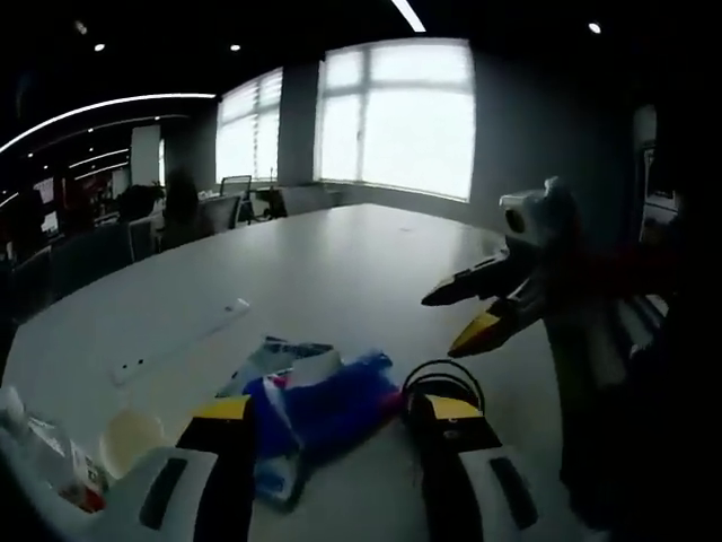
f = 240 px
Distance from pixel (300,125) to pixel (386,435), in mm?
Close to 2992 mm.
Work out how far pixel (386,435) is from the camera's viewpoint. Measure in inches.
It's roughly 8.6 in from the lens.
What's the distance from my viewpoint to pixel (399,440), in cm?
Close to 21.2 cm.
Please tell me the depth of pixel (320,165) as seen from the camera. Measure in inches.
It's 99.3 in away.
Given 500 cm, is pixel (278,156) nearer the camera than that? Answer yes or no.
Yes
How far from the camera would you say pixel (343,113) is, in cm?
Estimated at 209.7 cm.
